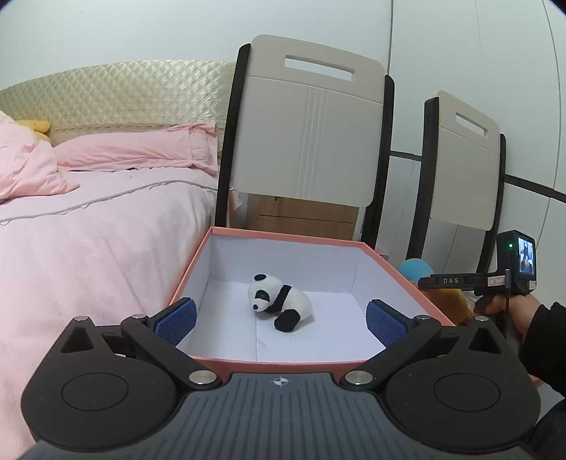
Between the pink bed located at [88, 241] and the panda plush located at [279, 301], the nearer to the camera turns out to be the pink bed.
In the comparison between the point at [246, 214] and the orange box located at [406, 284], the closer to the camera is the orange box located at [406, 284].
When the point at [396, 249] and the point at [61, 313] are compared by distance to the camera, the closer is the point at [61, 313].
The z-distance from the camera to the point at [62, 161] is 63.7 centimetres.
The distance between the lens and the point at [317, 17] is 106.1 centimetres.
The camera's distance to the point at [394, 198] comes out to 123.8 centimetres.
